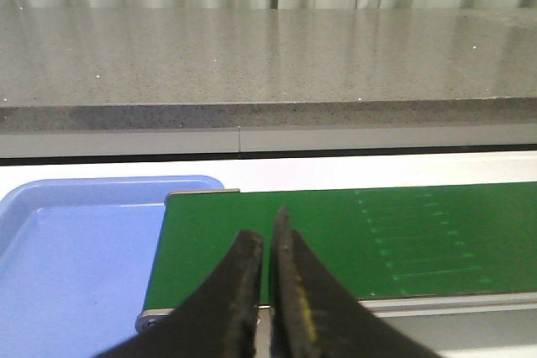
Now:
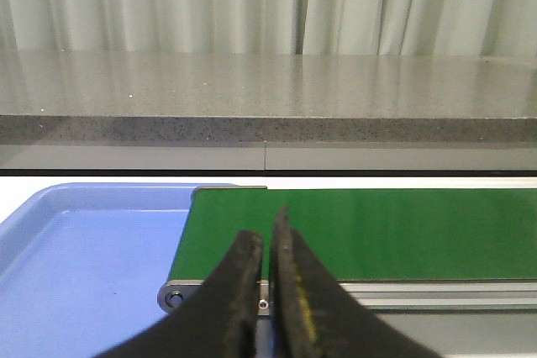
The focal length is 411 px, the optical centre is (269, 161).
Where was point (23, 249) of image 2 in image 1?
[1, 256]
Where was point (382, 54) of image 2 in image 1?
[361, 7]
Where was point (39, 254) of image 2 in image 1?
[17, 261]
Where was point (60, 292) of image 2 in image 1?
[42, 304]
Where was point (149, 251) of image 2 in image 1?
[126, 254]
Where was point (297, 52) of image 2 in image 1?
[273, 5]
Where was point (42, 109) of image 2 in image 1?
[5, 99]
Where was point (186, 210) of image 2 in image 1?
[161, 204]
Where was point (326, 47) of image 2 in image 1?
[302, 1]
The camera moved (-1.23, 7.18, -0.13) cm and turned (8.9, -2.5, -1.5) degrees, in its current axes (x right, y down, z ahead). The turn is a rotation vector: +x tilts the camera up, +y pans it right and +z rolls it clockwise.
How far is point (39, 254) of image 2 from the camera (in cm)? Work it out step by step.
Match in image 1: (17, 261)
Lens distortion: small
With the camera's turn undone = (17, 261) rotated by (-8.9, 2.5, 1.5) degrees = (26, 321)
Disparity in y = 321 - 254 = 67 px
Pixels from centre = 321 - 161 = 160 px
Depth = (focal length * move down - pixels from centre * move ahead) / disparity = (411 * 7.18 - 160 * (-0.13)) / 67 = (2950.98 - (-20.8)) / 67 = 2971.78 / 67 = 44.4 cm
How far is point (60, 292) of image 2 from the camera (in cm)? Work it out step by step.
Match in image 1: (42, 304)
Lens distortion: small
With the camera's turn undone = (42, 304) rotated by (-8.9, 2.5, 1.5) degrees = (46, 370)
Disparity in y = 370 - 292 = 78 px
Pixels from centre = 370 - 161 = 209 px
Depth = (focal length * move down - pixels from centre * move ahead) / disparity = (411 * 7.18 - 209 * (-0.13)) / 78 = (2950.98 - (-27.17)) / 78 = 2978.15 / 78 = 38.2 cm
